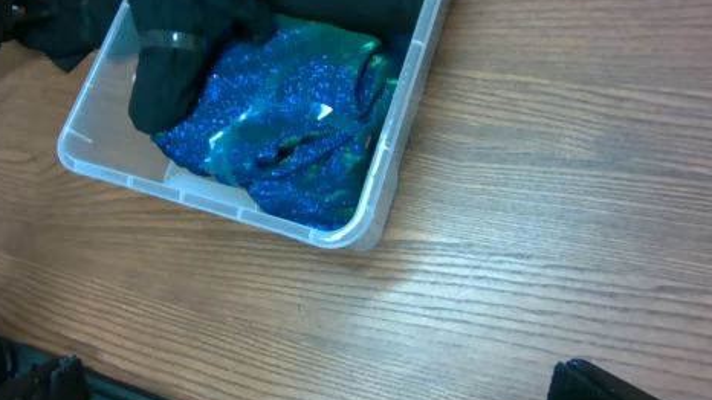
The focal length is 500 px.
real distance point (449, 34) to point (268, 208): 10.2 inches
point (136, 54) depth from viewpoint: 17.5 inches
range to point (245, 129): 14.9 inches
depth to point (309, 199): 14.6 inches
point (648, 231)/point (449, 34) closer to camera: Point (648, 231)
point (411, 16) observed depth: 15.7 inches
